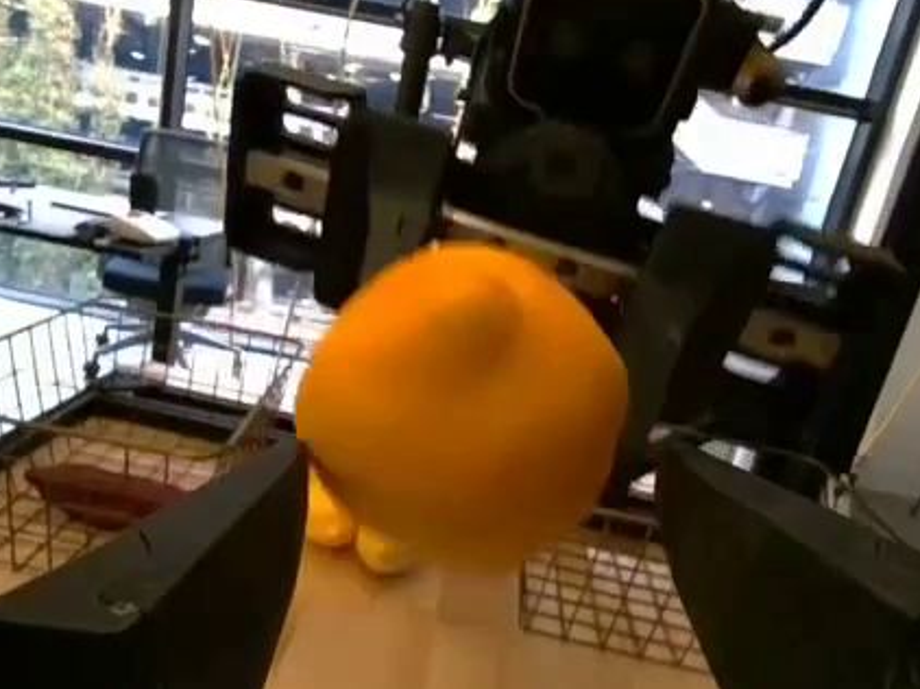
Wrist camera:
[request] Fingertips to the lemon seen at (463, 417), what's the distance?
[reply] roughly 18 mm
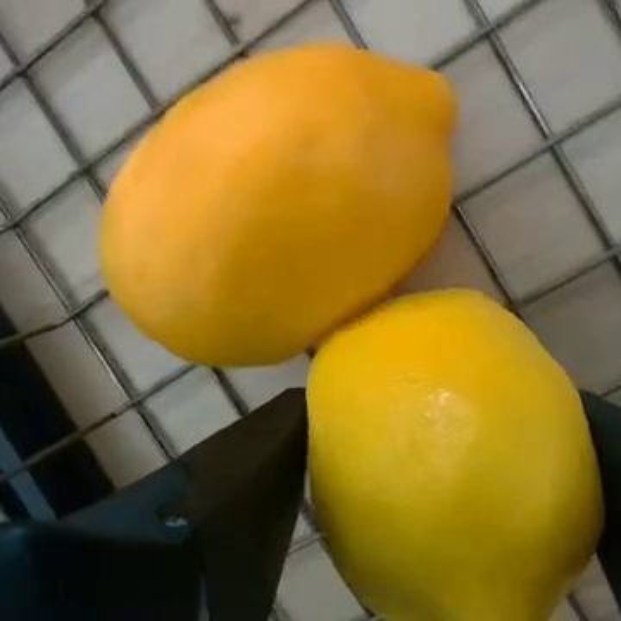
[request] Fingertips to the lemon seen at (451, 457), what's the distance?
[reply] roughly 33 mm
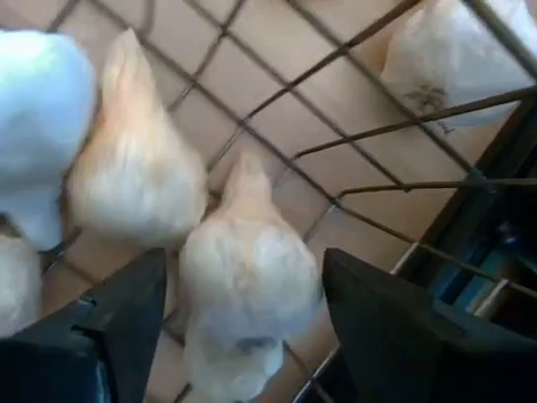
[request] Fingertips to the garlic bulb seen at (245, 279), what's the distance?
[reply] roughly 20 mm
